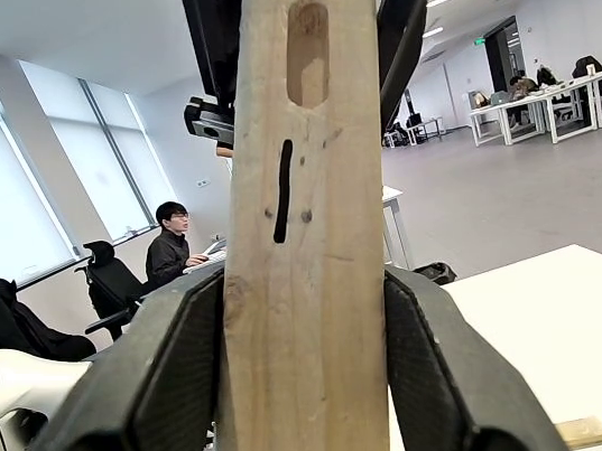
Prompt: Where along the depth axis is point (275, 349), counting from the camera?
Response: 3.0 inches

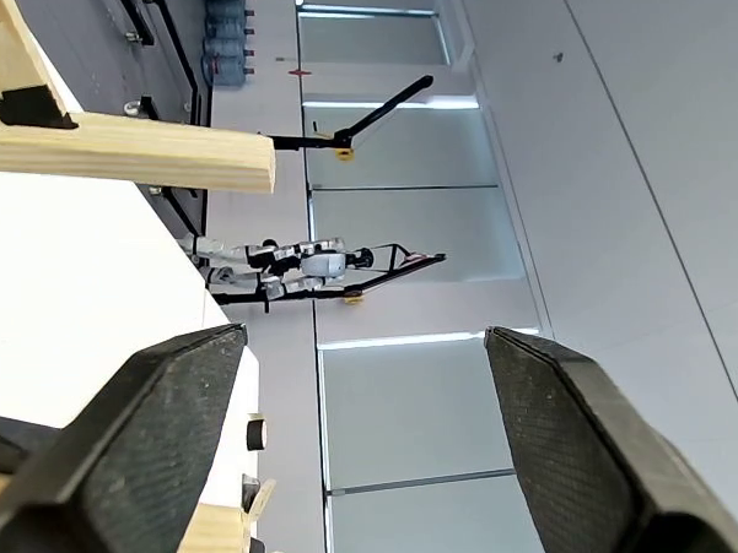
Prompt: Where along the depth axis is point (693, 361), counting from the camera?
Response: 68.1 inches

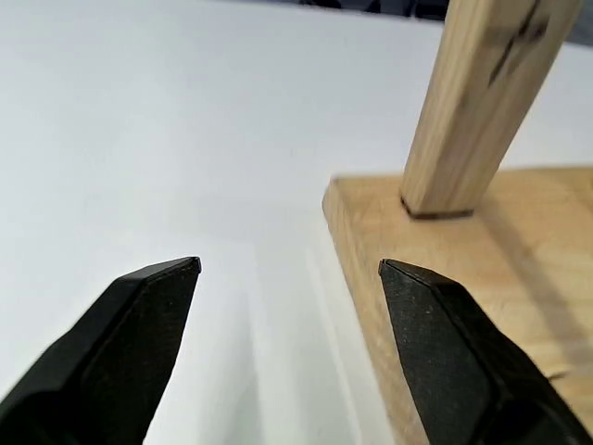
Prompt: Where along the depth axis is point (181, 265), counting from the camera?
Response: 3.4 inches

